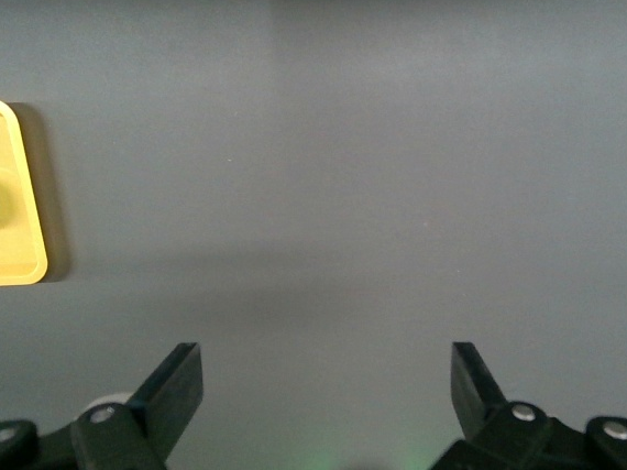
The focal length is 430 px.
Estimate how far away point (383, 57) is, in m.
0.57
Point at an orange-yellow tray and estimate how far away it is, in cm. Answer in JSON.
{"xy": [19, 258], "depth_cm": 63.4}
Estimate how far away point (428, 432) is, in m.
0.69
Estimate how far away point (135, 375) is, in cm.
67.6
